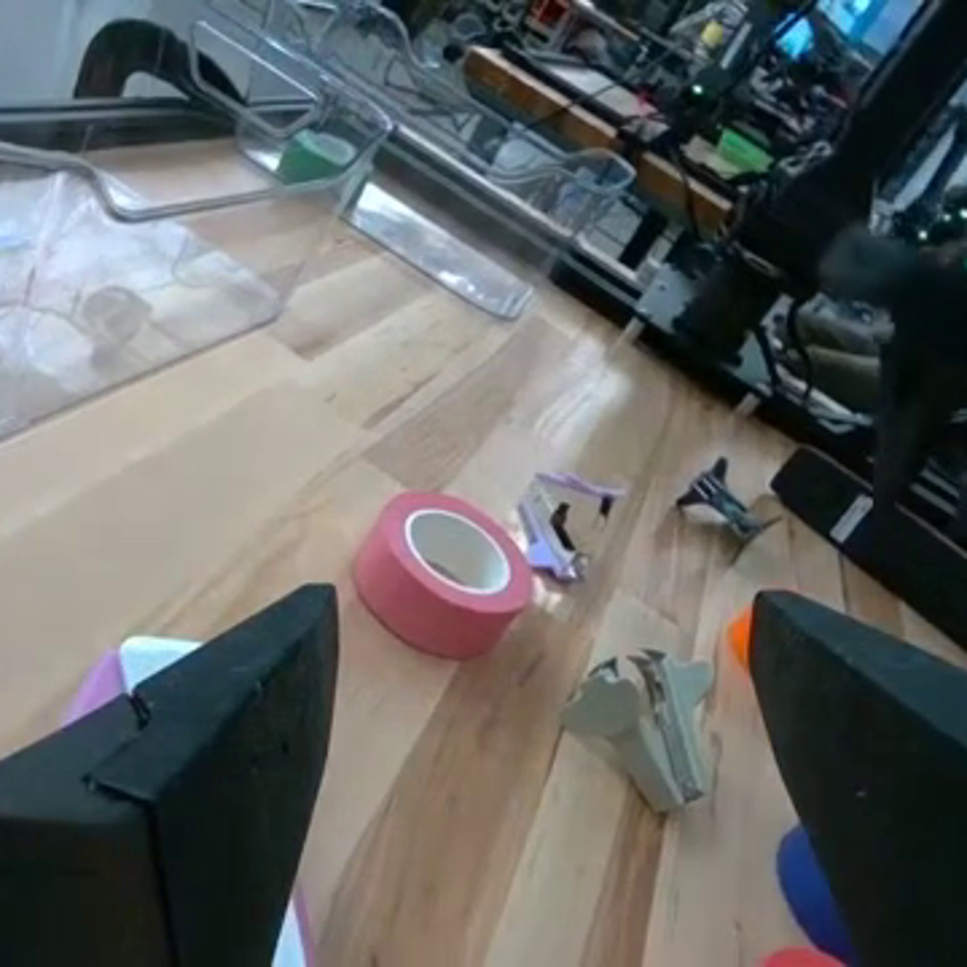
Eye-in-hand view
A lid slides in horizontally and hides the grey staple remover near column 654, row 721 only after hiding the pink tape roll near column 452, row 570. From which side of the image does it enter: right or left?
Answer: Left.
If x-coordinates increased from the right edge toward the left edge, would the grey staple remover near column 654, row 721 have a lower x-coordinate than the pink tape roll near column 452, row 570?
Answer: Yes.
